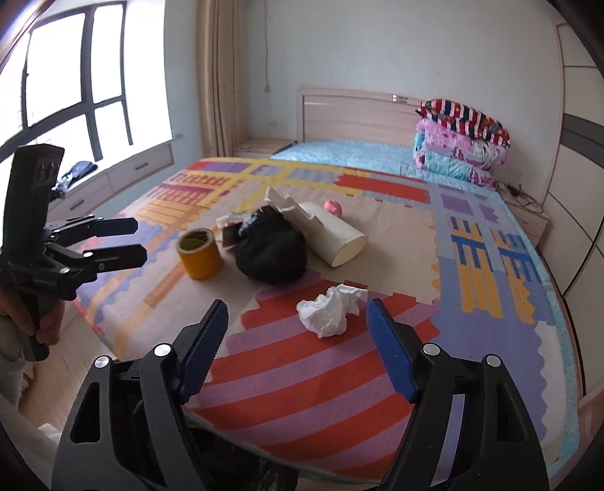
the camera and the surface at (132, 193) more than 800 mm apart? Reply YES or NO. YES
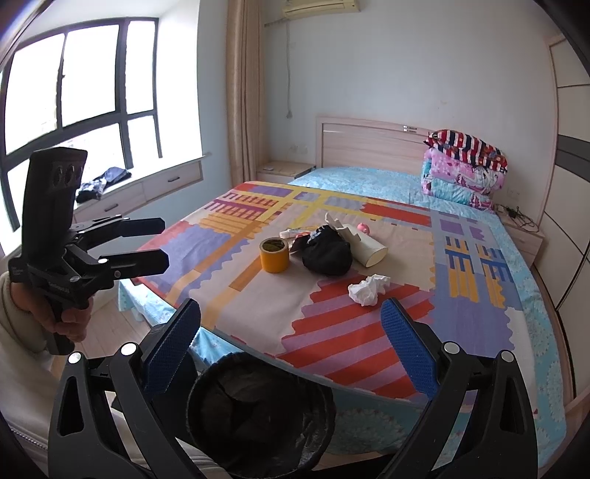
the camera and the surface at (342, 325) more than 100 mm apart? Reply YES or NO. YES
